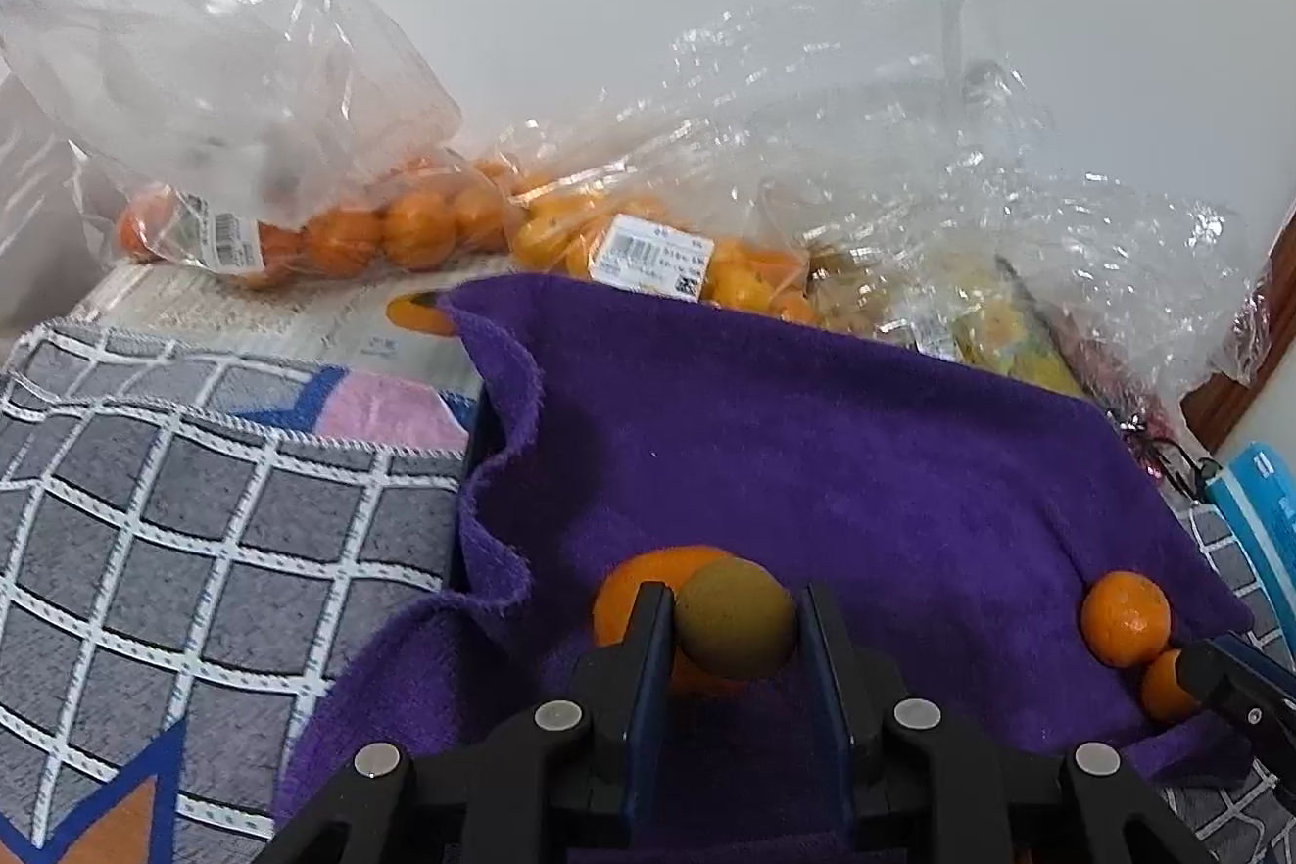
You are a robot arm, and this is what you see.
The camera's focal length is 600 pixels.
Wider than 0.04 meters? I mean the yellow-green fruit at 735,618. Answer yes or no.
No.
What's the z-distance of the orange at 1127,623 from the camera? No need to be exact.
20 centimeters or so.
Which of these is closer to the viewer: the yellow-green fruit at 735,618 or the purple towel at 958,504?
the yellow-green fruit
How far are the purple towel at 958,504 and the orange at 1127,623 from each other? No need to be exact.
9 centimeters
